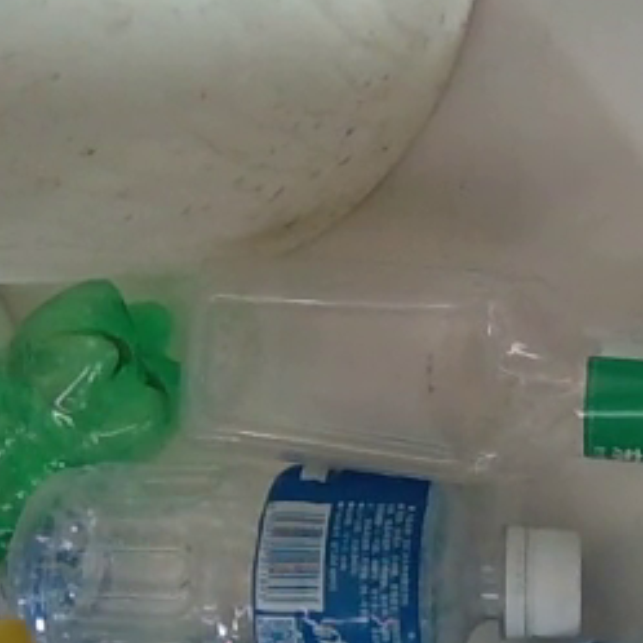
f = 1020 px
With y measured upward from the image's bottom edge, is the y of the white cap at [540, 556] less than the y of the green bottle at [76, 393]?
yes
If the camera pans steadily, which direction, right or left, makes the white cap at [540, 556] drop out of view soonest?
left
Hit the white cap at [540, 556] from its right side, as seen in the image: would it move toward the picture's middle?
yes
